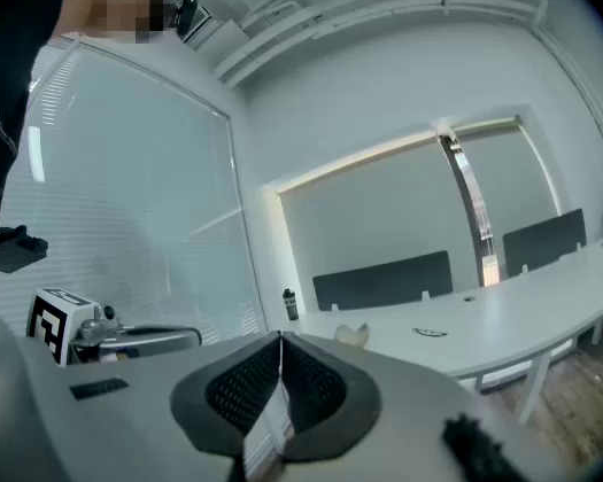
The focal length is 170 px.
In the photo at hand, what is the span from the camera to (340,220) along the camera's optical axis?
1.206 metres

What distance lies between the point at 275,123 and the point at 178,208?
1.103 meters

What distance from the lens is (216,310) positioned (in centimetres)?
76.2

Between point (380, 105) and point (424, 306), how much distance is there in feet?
4.171

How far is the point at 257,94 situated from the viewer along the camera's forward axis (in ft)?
4.678

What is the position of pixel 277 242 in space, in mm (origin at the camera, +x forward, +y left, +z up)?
(1302, 182, -13)

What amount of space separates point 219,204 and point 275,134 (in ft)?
2.655

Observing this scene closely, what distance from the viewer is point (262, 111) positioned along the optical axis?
1.378m

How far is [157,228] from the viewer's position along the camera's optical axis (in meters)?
0.612

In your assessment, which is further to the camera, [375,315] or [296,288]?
[296,288]

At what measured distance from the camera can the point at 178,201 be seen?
728 mm

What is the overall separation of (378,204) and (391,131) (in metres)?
0.486

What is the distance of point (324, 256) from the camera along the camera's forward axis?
1.264 m

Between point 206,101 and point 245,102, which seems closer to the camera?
point 206,101

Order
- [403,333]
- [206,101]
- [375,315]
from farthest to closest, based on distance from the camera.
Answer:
[206,101] > [375,315] > [403,333]

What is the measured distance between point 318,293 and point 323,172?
86.3 centimetres

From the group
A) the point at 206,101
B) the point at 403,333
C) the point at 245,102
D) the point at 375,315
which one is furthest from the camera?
the point at 245,102

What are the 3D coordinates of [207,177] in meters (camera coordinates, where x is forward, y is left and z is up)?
(0.911, 0.551, 0.385)

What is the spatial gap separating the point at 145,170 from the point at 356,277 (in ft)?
4.116

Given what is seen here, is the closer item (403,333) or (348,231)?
(403,333)

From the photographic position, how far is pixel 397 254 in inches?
41.12

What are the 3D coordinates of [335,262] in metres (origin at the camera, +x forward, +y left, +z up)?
(1.225, -0.246, -0.150)

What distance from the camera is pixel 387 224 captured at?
1.070 metres
